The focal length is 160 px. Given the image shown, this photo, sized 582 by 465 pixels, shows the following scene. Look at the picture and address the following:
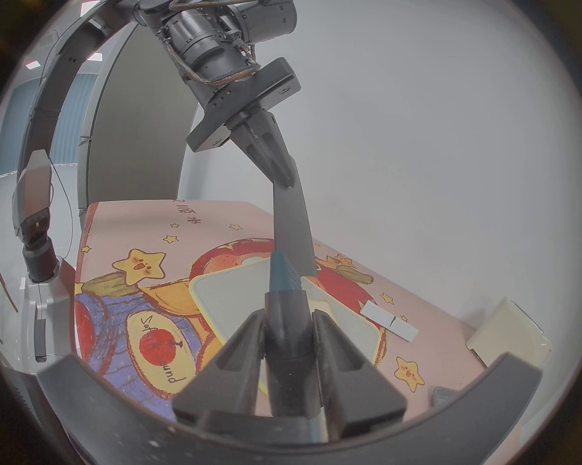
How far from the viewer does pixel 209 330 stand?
146mm

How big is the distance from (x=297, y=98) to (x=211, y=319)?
0.774 metres

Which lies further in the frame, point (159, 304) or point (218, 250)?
point (218, 250)

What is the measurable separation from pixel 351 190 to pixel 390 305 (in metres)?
0.348

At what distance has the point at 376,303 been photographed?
0.295m

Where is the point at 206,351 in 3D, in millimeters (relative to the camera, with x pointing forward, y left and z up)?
(123, 84, -120)

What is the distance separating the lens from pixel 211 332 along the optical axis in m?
0.144

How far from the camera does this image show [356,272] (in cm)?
41.0

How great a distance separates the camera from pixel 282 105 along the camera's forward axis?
0.579 meters

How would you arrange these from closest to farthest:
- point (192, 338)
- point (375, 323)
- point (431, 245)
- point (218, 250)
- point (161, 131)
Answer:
point (192, 338)
point (375, 323)
point (218, 250)
point (431, 245)
point (161, 131)

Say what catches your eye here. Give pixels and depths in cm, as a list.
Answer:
- dark handle [285, 303]: 7.7 cm
- white flat strip [387, 321]: 22.7 cm

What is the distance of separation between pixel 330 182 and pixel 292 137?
249 mm

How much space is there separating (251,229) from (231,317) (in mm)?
300

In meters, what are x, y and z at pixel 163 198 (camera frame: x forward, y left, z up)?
(0.703, 0.683, 0.180)

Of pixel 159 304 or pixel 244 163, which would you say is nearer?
pixel 159 304

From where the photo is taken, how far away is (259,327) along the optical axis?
2.77 inches

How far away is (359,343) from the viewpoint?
186 mm

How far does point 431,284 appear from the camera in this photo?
1.180 ft
